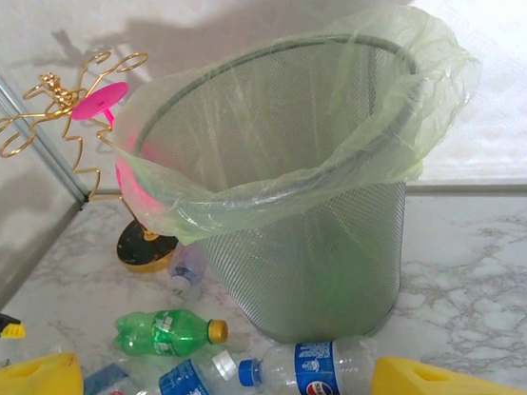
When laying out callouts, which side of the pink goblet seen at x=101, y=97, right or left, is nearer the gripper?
right

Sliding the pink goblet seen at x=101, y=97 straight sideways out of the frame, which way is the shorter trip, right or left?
left

